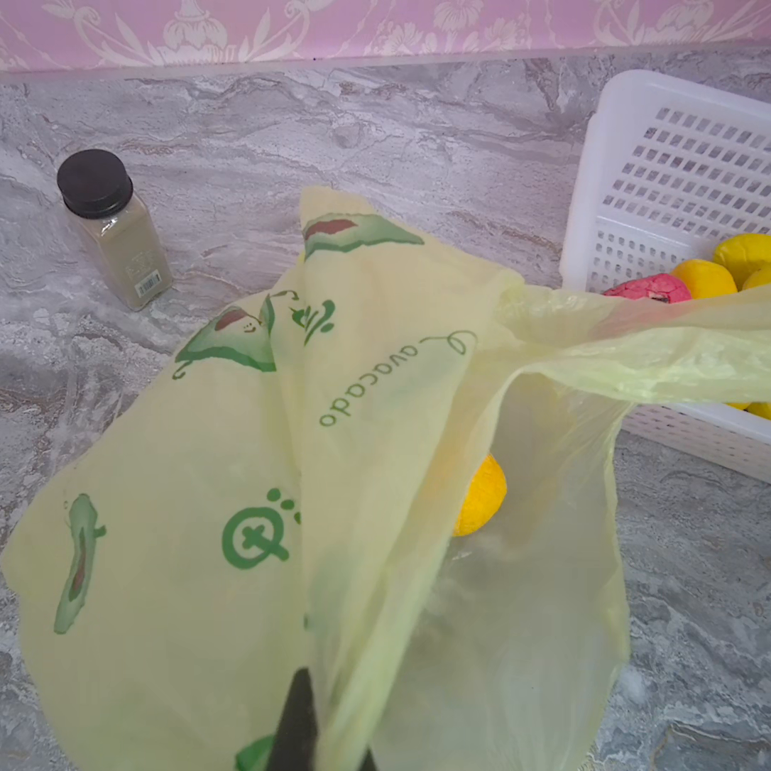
**Question:** Measured against the plastic bag seen at [315, 409], does the black cap seen at [93, 175] sit left or right in the frame?
**Answer:** left

**Question:** Would the black cap seen at [93, 175] be too wide to fit between fingers spread 7 cm apart? Answer yes or no.
**Answer:** no

**Question:** Destination is the black cap seen at [93, 175]. Moving the plastic bag seen at [315, 409] there: closer to the camera or farther from the camera?
**Answer:** farther

